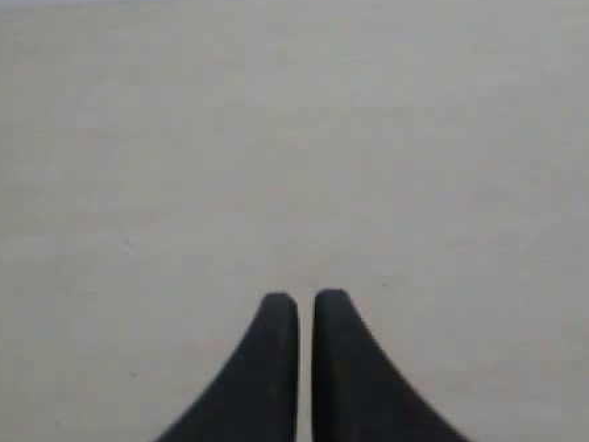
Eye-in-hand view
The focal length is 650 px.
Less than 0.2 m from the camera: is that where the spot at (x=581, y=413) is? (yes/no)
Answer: No
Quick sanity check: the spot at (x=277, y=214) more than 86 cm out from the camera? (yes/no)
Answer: No
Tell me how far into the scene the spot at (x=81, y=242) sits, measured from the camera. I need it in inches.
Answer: Roughly 15.2 in
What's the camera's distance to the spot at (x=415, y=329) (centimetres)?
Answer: Roughly 31.9 cm
